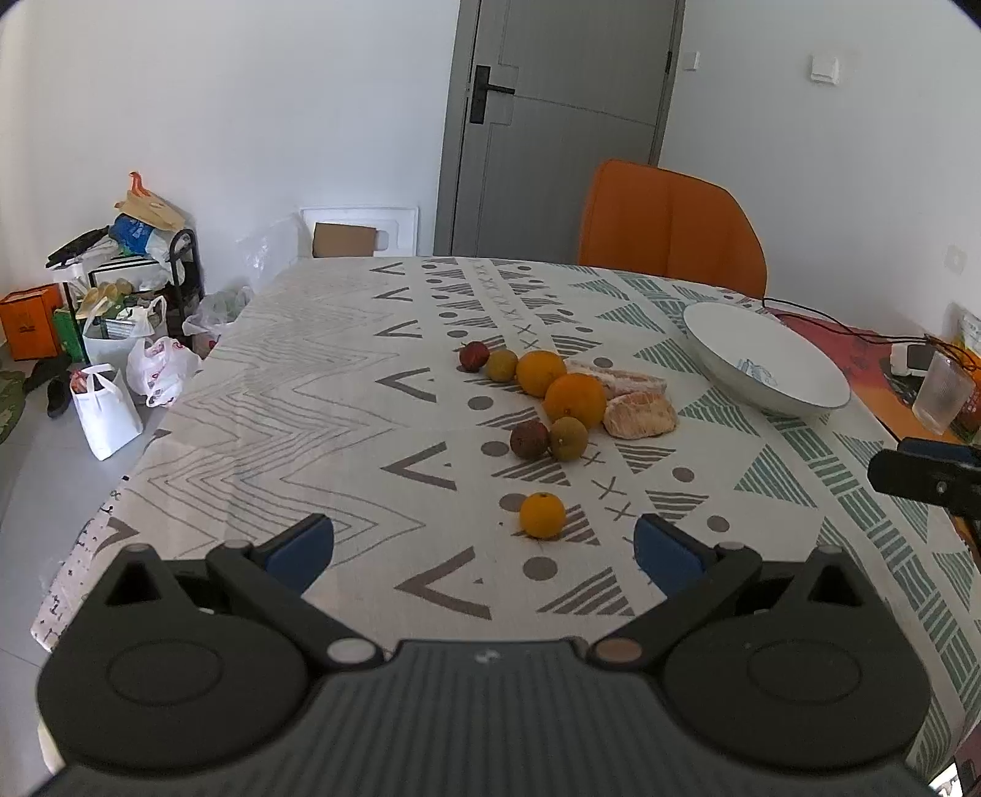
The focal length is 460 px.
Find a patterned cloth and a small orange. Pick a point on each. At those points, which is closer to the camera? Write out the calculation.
Patterned cloth: pixel (335, 402), depth ~ 31.3 cm
Small orange: pixel (543, 513), depth ~ 23.6 cm
Comparison: 23.6 < 31.3
Closer: small orange
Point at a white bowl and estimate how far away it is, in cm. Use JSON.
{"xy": [747, 350], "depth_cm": 46.3}
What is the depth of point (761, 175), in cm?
108.0
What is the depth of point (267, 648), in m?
0.055
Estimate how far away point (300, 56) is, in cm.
117.5
